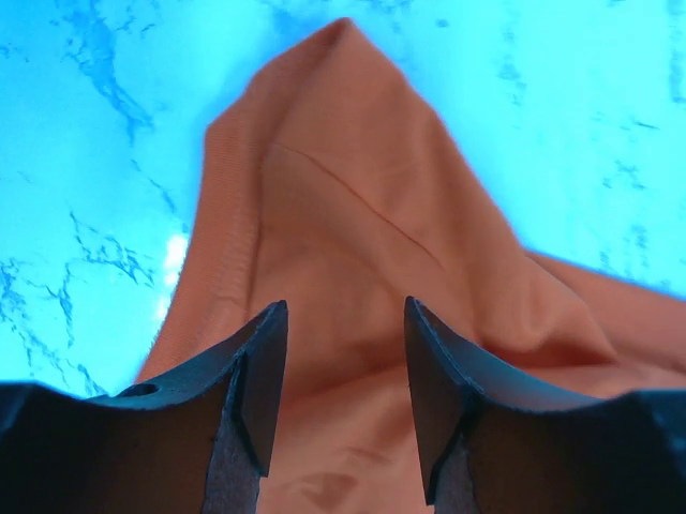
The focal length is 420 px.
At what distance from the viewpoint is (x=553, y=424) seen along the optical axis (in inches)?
1.72

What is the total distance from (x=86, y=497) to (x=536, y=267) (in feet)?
0.640

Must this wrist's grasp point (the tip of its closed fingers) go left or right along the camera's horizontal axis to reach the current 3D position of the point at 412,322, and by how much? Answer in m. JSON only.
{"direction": "right", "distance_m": 0.022}

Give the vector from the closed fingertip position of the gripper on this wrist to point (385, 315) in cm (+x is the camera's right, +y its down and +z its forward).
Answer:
(1.9, 0.9, 5.2)

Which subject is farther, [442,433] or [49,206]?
[49,206]

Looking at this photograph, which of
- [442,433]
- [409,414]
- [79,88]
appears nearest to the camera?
[442,433]

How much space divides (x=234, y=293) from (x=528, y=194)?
0.509ft

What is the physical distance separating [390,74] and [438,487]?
0.157 metres

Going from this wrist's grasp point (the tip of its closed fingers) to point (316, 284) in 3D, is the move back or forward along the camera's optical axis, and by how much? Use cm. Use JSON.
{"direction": "forward", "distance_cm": 4.6}

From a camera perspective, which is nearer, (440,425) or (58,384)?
(440,425)

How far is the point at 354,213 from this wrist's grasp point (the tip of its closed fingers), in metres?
0.051

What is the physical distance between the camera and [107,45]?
0.551 feet

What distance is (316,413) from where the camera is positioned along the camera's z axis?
0.201 meters

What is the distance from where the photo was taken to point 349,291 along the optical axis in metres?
0.198

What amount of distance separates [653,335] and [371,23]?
0.236m

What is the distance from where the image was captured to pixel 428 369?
4.22 inches

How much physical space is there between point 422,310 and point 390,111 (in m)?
0.093

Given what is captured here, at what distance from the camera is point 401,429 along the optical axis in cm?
20.5

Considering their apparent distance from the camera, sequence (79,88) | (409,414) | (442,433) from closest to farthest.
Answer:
(442,433) < (79,88) < (409,414)

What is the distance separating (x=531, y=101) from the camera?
0.685 feet

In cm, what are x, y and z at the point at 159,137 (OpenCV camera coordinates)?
(-8.1, -5.1, 17.7)

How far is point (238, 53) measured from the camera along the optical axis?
17.8cm

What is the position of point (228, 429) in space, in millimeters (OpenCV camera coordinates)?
(-23, 32, 78)

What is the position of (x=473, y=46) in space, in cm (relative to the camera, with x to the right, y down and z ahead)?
(5.9, -10.1, 19.8)

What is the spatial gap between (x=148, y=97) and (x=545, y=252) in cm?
20.5

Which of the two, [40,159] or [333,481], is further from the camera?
[333,481]

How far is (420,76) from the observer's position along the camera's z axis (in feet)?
0.642
